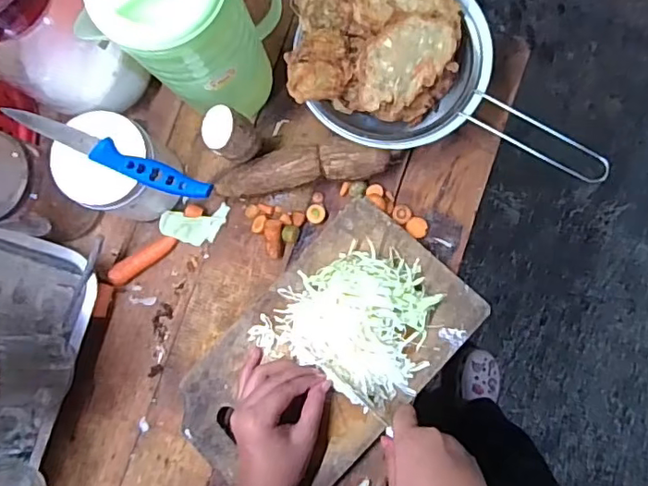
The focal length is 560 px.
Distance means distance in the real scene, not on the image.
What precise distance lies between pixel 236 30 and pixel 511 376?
3.433 feet

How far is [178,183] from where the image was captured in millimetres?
500

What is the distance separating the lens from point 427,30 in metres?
0.52

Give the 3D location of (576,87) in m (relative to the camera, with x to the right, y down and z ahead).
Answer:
(0.625, -0.386, 1.346)

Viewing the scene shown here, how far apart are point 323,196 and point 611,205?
0.96m

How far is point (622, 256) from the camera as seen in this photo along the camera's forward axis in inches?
49.32

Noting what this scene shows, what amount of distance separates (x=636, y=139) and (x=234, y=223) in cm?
110.4

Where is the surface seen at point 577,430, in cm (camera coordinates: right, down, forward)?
(57.4, 42.4, 123.1)

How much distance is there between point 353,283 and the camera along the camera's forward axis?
533 mm

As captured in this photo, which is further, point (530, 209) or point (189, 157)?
point (530, 209)

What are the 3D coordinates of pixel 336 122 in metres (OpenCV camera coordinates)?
(0.012, -0.118, 0.546)

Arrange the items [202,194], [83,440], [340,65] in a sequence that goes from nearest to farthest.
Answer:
[202,194] < [340,65] < [83,440]

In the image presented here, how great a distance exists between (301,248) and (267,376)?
0.14 meters

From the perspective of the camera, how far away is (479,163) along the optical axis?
57.7 centimetres

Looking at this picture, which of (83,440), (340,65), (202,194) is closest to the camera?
(202,194)

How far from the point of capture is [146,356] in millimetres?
604

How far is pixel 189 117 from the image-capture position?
626mm

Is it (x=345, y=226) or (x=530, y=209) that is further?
(x=530, y=209)

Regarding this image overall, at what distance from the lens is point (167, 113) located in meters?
0.63

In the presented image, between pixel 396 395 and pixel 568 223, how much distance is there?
91.6cm

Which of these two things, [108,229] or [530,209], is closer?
[108,229]

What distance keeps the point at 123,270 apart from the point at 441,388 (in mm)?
902

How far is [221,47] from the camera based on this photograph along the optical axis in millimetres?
475
